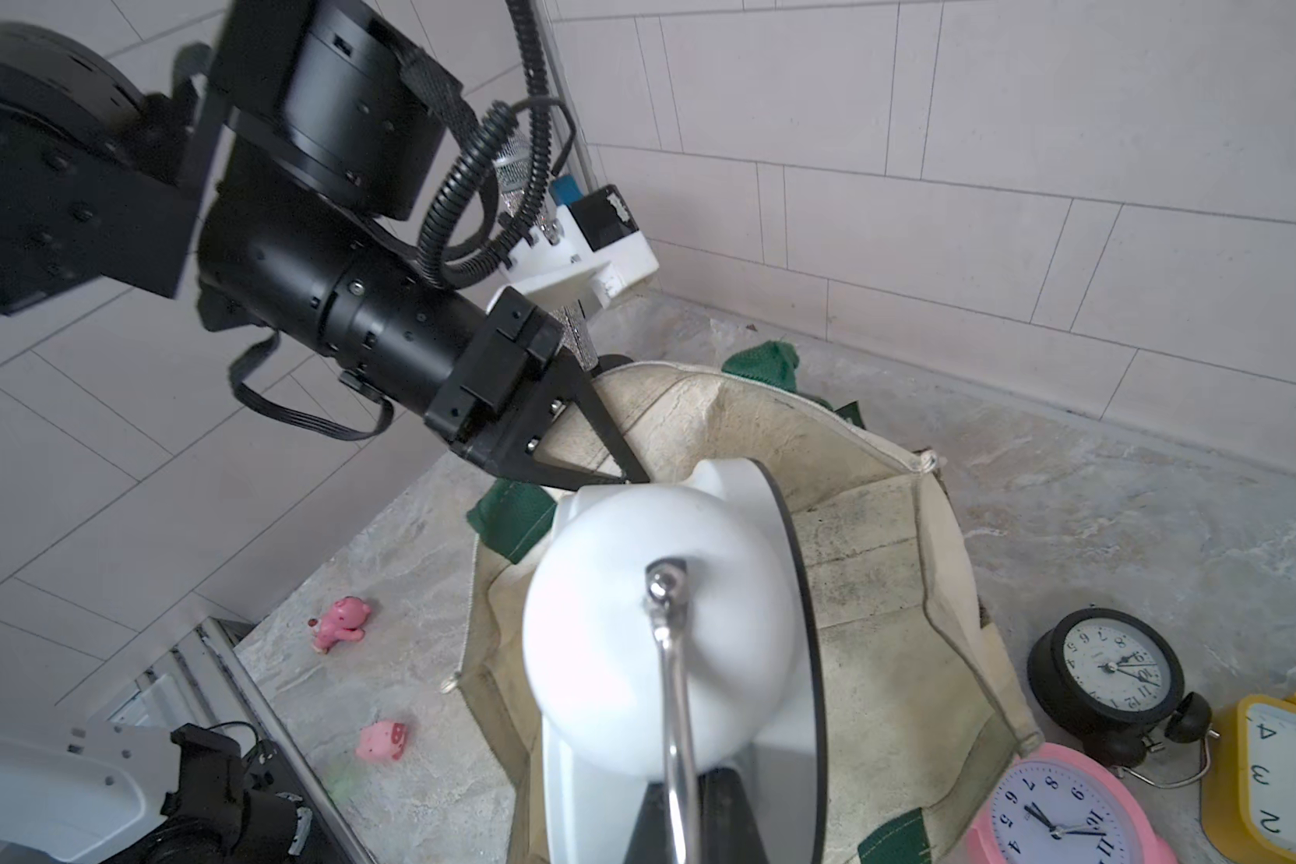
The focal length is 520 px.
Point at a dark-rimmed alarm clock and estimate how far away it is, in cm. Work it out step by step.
Pixel: (1103, 667)
Edge pixels: (1082, 745), (1175, 653)
Size in the image = √((1175 − 1082)² + (745 − 653)²) = 131 px
Physical size ≈ 9.1 cm
Depth = focal length × physical size / size in the image = 520 × 9.1 / 131 = 36.1 cm
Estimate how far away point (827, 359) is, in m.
0.693
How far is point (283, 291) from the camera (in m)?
0.219
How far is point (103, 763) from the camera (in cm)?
32.0
